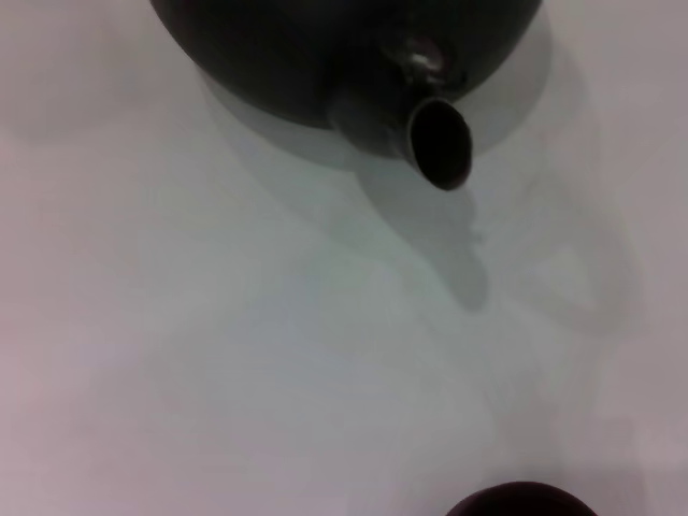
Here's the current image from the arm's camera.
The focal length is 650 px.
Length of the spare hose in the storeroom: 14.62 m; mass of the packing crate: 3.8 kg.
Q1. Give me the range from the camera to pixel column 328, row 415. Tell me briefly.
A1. The distance between the lens and pixel column 328, row 415 is 18.6cm.

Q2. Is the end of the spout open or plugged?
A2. Open

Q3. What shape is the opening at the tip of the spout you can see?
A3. Round, seen as an oval

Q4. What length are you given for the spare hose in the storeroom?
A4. The spare hose is 14.62 m long.

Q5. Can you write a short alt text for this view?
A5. A dark pot with a short spout sits on a pale surface, with part of another dark object at the bottom edge.

